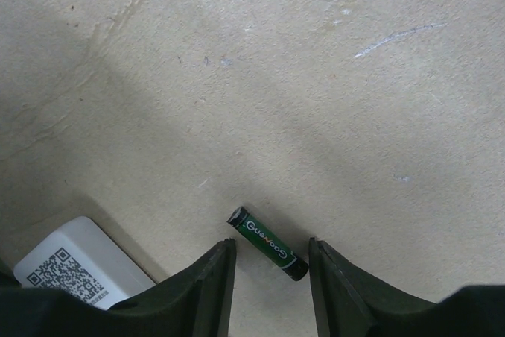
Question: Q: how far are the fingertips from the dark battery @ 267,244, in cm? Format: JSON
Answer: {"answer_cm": 0.4}

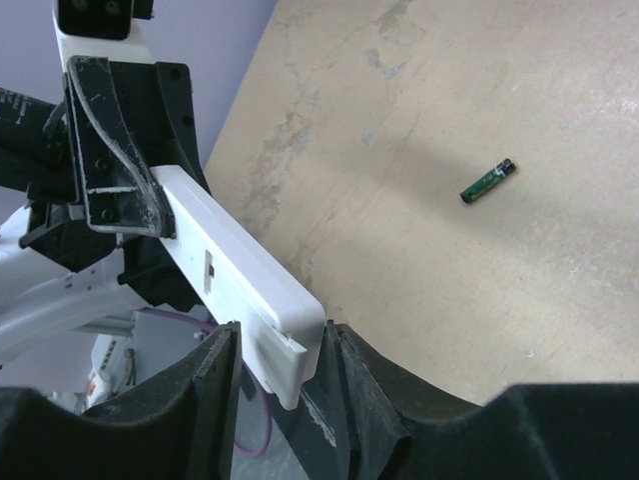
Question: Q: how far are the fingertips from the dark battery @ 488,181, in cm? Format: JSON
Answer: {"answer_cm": 23.9}

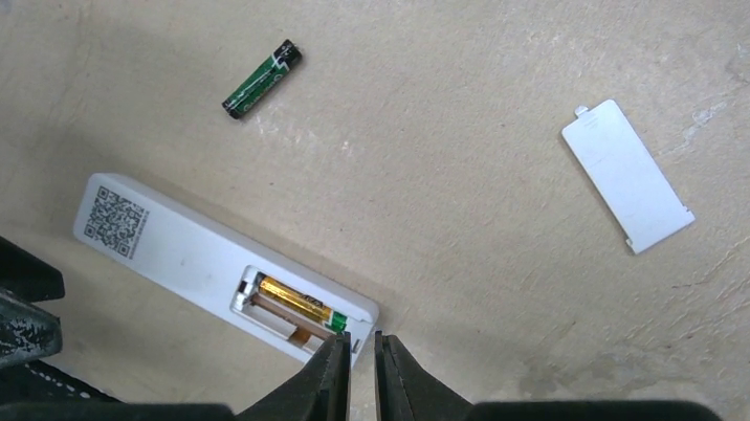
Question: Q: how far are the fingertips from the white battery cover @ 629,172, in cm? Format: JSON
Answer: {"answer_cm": 13.1}

